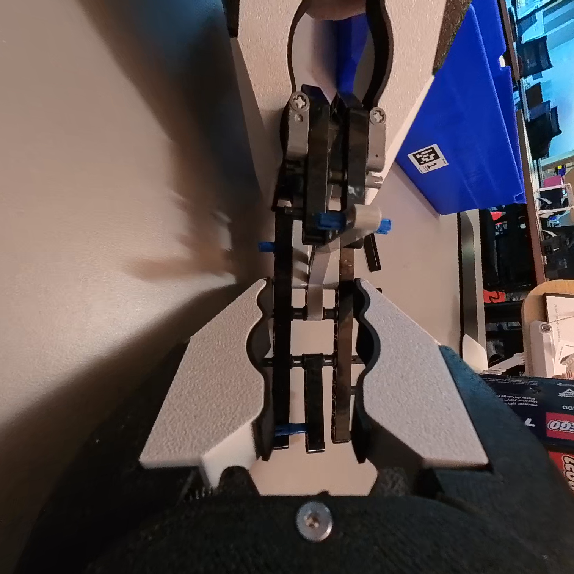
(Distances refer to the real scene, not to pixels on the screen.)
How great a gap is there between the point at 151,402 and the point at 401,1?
157mm

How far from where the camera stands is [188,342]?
9.5 cm

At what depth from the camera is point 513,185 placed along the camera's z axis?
33.9 cm

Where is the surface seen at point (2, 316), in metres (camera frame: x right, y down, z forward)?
(-0.082, 0.009, 0.096)

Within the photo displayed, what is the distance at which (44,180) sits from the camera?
0.361ft

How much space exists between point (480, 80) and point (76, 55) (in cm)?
25.6

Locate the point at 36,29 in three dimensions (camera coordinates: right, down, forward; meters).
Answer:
(-0.083, -0.085, 0.117)

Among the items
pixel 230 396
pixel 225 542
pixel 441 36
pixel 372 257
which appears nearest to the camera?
pixel 225 542

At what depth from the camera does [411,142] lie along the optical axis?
30.5cm

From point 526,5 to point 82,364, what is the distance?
6.704 meters

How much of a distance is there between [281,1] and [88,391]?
14.8cm

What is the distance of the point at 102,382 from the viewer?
110 millimetres

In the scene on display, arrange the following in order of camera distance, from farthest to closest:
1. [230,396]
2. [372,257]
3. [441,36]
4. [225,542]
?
[372,257]
[441,36]
[230,396]
[225,542]

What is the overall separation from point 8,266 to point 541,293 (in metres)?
0.496

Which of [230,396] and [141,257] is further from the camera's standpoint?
[141,257]

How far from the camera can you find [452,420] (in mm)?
65

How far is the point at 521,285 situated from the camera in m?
1.597

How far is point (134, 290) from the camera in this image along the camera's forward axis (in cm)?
12.3

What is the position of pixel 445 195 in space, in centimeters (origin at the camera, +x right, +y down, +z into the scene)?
(20.5, -11.6, 38.5)

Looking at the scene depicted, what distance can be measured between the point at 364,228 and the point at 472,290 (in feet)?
1.767

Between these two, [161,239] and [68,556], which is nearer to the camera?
[68,556]

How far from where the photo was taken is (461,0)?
117 millimetres

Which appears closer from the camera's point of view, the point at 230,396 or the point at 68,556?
the point at 68,556
